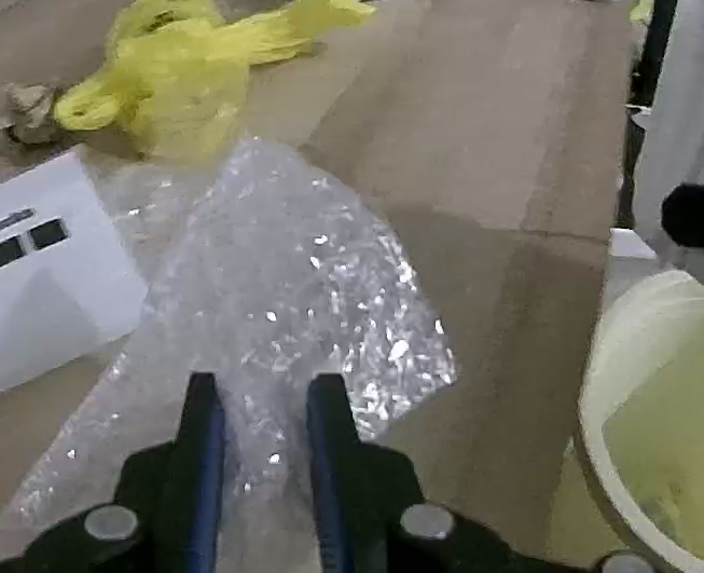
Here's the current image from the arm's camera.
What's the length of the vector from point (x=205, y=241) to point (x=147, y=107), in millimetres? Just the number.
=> 177
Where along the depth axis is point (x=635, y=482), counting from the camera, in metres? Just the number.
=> 0.484
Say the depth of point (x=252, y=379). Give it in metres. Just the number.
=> 0.134
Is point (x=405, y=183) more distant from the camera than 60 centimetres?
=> no
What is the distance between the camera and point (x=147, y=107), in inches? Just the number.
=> 11.7
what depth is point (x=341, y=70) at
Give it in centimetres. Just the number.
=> 36.3
